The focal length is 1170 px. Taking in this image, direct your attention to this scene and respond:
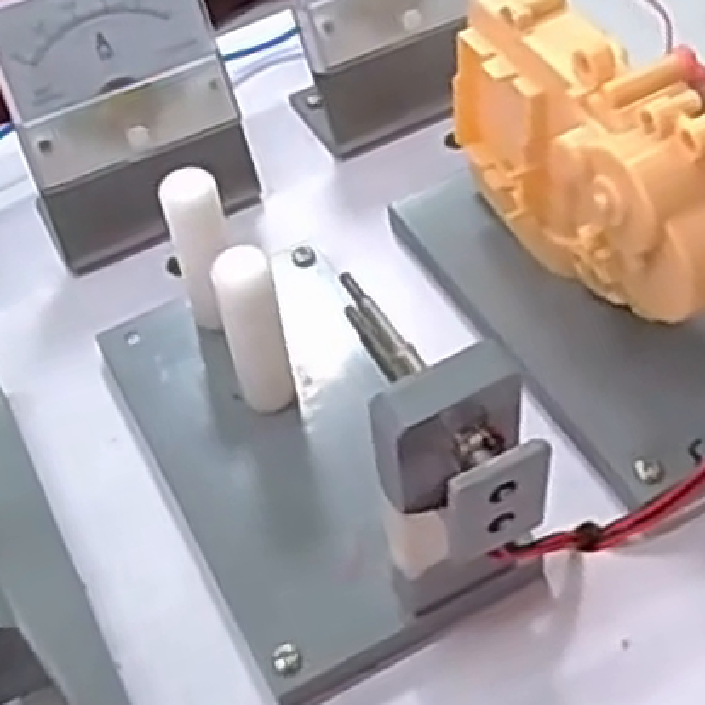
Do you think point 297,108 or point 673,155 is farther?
point 297,108

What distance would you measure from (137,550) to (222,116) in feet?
0.43

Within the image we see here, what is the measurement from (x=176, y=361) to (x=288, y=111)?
0.379ft

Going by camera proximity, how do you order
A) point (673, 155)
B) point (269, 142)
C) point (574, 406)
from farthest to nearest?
point (269, 142)
point (574, 406)
point (673, 155)

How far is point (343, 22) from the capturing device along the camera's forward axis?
1.152ft

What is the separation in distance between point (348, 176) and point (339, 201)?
1.1 centimetres

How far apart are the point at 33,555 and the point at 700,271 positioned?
0.17 meters

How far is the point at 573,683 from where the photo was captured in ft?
0.88

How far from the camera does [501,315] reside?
1.052ft

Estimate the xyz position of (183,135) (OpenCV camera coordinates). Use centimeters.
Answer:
(-5.0, -6.4, 34.0)

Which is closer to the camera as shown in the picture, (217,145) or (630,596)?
(630,596)

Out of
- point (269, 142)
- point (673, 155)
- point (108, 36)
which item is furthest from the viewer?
point (269, 142)

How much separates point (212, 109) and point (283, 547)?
136 millimetres

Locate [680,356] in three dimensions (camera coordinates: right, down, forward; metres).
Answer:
(0.084, 0.001, 0.307)

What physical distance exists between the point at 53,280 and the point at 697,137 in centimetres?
19.4

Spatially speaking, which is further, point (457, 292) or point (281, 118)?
point (281, 118)

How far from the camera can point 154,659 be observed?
0.28m

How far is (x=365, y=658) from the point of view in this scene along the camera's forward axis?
10.51 inches

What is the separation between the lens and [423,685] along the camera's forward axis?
0.882 feet

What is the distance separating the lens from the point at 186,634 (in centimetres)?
28.1

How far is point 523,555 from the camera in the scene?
0.901ft

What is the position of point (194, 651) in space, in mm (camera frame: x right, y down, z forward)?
(-37, 70, 278)

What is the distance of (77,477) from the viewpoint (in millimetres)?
308
